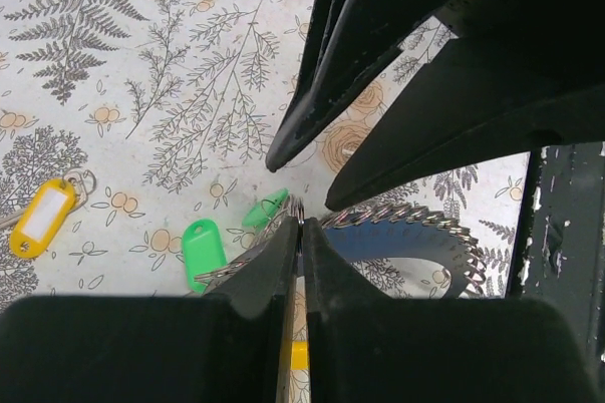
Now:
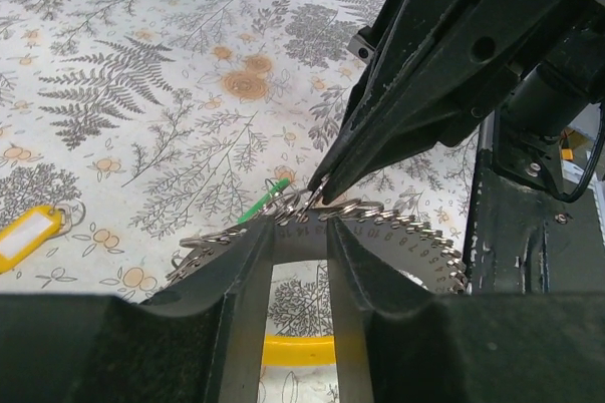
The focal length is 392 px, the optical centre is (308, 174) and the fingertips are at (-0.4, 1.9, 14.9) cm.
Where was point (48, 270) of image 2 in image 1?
[78, 246]
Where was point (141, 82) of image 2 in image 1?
out of view
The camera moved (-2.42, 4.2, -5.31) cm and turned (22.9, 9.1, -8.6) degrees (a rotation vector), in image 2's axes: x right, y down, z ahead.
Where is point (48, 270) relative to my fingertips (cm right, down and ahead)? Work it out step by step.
Match in image 1: (78, 246)
Lens distortion: small
Corrected for the turn = (78, 246) rotated by (-22.9, -9.1, 8.6) degrees = (-91, 399)
Shift in x = -91 − 48 = -139 px
Pixels from centre = -91 − 308 = -399 px
Depth = (focal length × move right − pixels from centre × move ahead) / shift = (392 × (-2.42) − (-399) × (-5.31)) / (-139) = (-948.64 − 2118.69) / (-139) = -3067.33 / (-139) = 22.1 cm
Right of the camera ≈ -14.9 cm
Down from the camera ≈ 5.5 cm
From the fingertips = (right, down, depth) − fingertips = (-14.9, 5.5, 22.1) − (-0.4, 1.9, 14.9) = (-14.5, 3.6, 7.2) cm
Is that point where the fingertips would close? no
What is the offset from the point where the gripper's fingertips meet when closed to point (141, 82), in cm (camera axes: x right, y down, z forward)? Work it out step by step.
Match in image 1: out of view, so can't triangulate
Depth by eye ≈ 34.5 cm
Right of the camera = (x − centre x) × depth / focal length = (141 − 308) × 34.5 / 392 = -14.7 cm
Down from the camera = (y − centre y) × depth / focal length = (82 − 174) × 34.5 / 392 = -8.1 cm
From the fingertips = (right, down, depth) − fingertips = (-14.7, -8.1, 34.5) − (-0.4, 1.9, 14.9) = (-14.3, -10.0, 19.6) cm
Is that point where the fingertips would close? no
